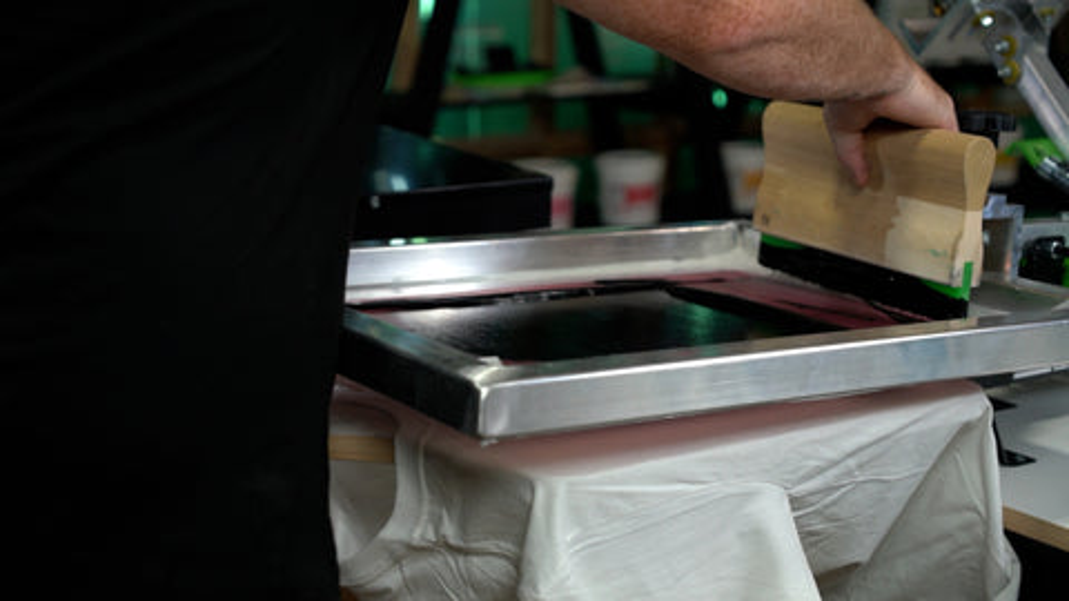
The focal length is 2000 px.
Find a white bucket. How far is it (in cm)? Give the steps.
Pixel: (629, 185)
Edges: (626, 150), (633, 223)
Span in the image = √((633 − 626)² + (223 − 150)²) = 73 px
Actual span ≈ 14.8 cm
Depth = focal length × actual span / span in the image = 2000 × 14.8 / 73 = 405.5 cm
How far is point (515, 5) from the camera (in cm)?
478.2
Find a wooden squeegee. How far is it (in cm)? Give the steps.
Pixel: (883, 210)
Edges: (765, 170), (981, 234)
Span in the image = √((981 − 765)² + (234 − 170)²) = 225 px
Actual span ≈ 24.1 cm
Depth = focal length × actual span / span in the image = 2000 × 24.1 / 225 = 214.2 cm
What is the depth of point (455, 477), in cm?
191.3
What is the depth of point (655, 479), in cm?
187.9
